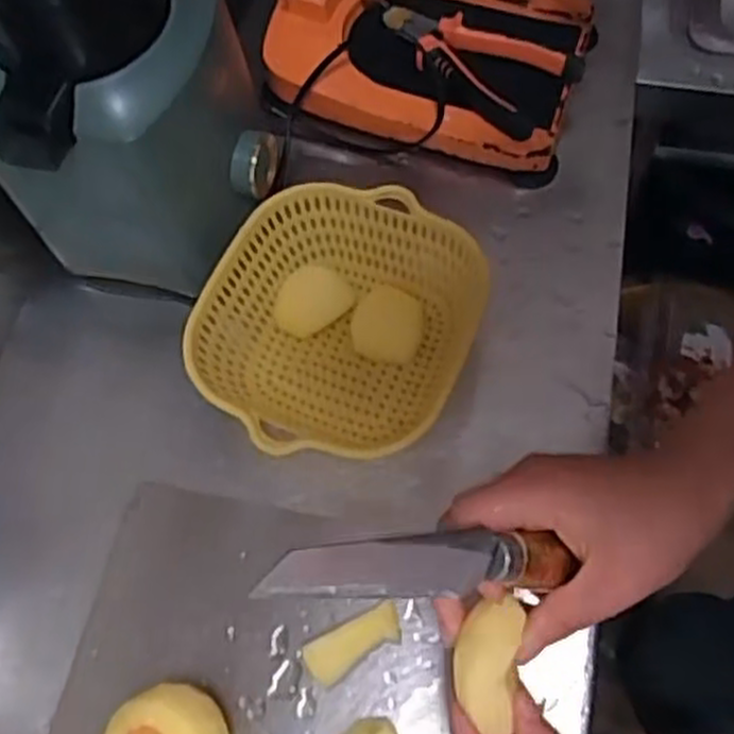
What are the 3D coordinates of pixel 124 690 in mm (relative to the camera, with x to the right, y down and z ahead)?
(-135, 178, 512)

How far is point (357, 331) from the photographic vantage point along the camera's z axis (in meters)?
0.580

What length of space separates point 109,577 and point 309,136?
1.147ft

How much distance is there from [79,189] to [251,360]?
15.7 centimetres

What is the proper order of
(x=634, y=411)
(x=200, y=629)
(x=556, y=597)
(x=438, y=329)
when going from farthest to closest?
(x=634, y=411) > (x=438, y=329) > (x=200, y=629) > (x=556, y=597)

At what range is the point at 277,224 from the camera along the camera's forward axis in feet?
1.850

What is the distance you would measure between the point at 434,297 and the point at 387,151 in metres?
0.143

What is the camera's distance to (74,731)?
0.512 metres

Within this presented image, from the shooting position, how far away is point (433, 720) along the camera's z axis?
0.498 meters

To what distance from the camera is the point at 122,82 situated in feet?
1.391

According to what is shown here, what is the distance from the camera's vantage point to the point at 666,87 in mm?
665

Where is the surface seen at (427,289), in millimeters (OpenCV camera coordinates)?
(43, -56, 580)

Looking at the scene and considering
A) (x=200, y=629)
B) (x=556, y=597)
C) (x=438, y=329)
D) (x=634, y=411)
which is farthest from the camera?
(x=634, y=411)

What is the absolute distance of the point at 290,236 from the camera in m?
0.578

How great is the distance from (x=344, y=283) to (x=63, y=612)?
10.61 inches

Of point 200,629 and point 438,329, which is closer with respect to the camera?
point 200,629

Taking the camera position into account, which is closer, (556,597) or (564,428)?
(556,597)

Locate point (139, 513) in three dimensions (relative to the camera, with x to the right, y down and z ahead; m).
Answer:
(-0.142, 0.089, 0.555)

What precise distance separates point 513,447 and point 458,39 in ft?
1.050

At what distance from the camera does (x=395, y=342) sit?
22.47 inches

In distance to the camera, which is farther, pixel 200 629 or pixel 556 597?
pixel 200 629

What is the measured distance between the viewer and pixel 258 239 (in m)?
0.556

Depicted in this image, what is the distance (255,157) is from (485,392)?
21.9cm
